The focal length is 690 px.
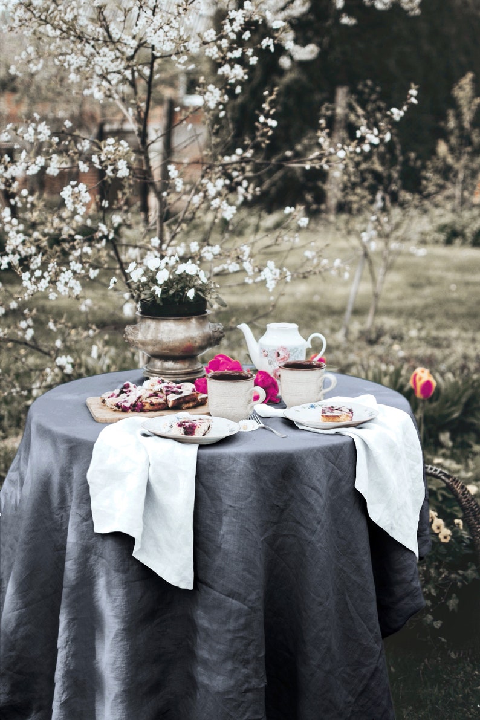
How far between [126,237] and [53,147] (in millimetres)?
2714

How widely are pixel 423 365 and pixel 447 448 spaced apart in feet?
6.35

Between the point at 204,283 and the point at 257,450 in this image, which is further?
the point at 204,283

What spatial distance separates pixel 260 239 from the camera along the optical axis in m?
3.34

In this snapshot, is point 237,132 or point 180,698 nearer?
point 180,698

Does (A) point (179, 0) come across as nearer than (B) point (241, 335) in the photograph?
Yes

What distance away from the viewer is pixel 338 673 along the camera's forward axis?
1.66 m

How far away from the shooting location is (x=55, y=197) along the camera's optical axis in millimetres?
9664

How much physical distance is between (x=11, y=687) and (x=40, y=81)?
309 inches

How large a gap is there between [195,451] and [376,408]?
22.1 inches

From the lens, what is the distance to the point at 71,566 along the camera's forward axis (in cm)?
161

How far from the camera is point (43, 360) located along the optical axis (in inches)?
233

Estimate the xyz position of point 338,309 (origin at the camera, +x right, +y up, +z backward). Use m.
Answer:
(1.16, 0.60, -8.09)

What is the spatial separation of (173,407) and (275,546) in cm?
49

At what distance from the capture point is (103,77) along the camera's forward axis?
3.06 m

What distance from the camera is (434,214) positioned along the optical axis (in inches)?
370

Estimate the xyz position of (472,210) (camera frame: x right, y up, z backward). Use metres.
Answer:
(3.24, 2.09, -9.56)

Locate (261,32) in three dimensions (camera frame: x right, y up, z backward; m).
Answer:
(0.28, 4.30, -9.03)

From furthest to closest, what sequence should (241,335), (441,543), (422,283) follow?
(422,283), (241,335), (441,543)

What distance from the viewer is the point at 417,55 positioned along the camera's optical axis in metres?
9.83

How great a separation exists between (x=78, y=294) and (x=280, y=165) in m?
6.71

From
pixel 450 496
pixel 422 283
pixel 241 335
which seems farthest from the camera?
pixel 422 283

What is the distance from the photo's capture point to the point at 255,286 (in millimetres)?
8898
